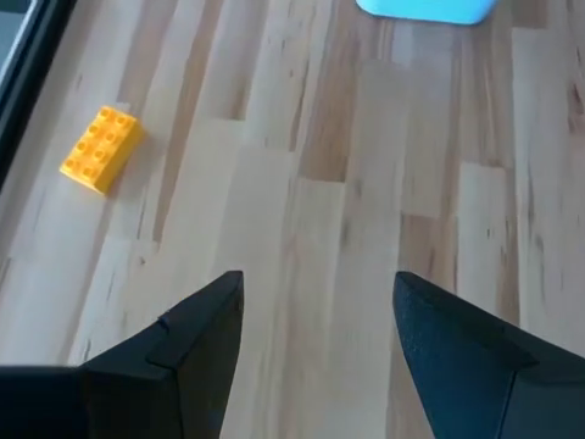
What is the depth gap between the gripper fingertips and the yellow brick at pixel column 93, row 165, along the approach direction only (cm)? Tell me briefly.
Roughly 19.9 centimetres.

For the yellow brick at pixel column 93, row 165, what's the left/right correction for the gripper (cm)? Tell me briefly.
16.0 centimetres left, approximately.

